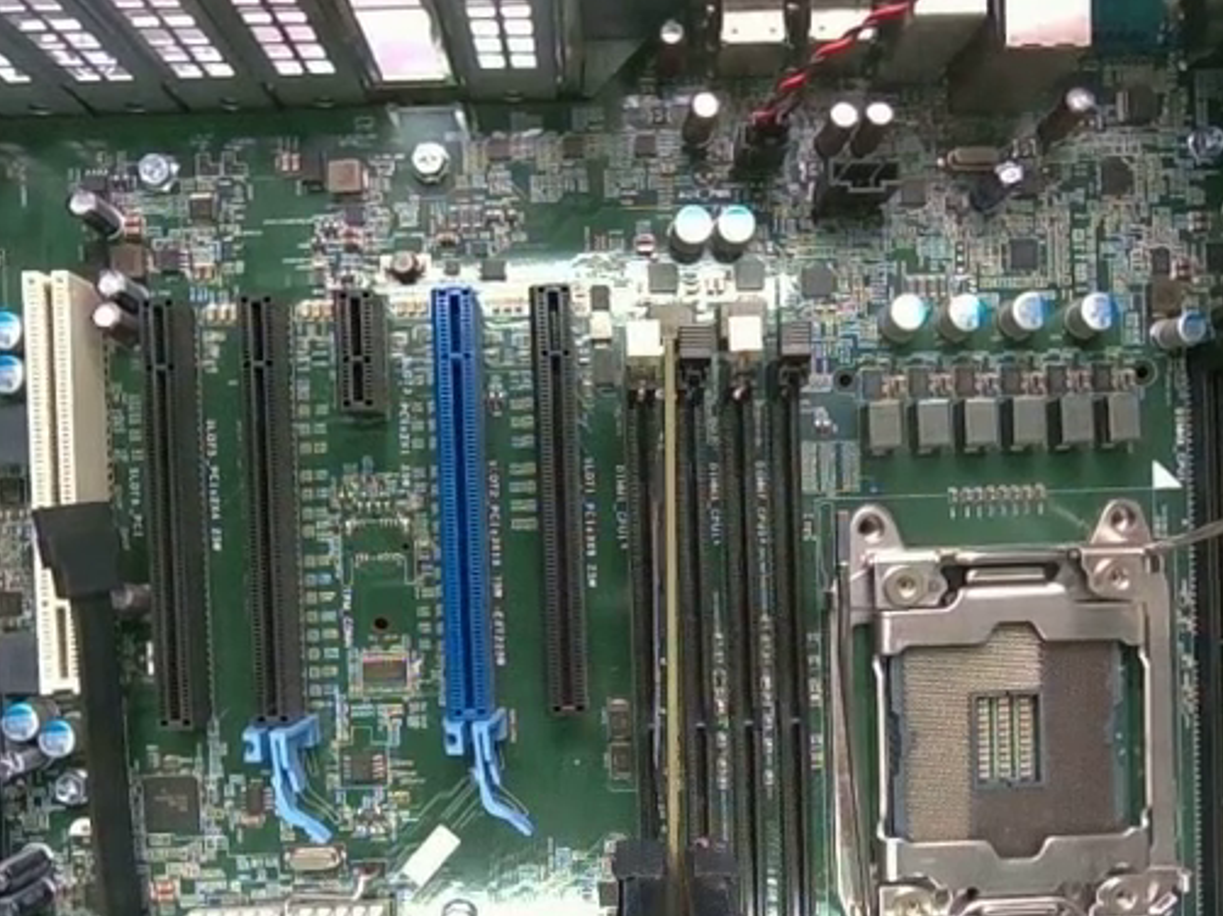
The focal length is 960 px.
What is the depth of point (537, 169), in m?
0.209
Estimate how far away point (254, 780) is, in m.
0.209
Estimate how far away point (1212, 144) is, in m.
0.211
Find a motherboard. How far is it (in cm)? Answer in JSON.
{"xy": [373, 566], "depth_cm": 20.9}
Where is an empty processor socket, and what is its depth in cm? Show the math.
Pixel: (1007, 739)
Edges: (831, 737), (1174, 731)
Span in the image = √((1174 − 831)² + (737 − 731)²) = 343 px
Real span ≈ 7.7 cm
Distance from the camera = focal length × real span ÷ span in the image = 960 × 7.7 ÷ 343 = 21.6 cm
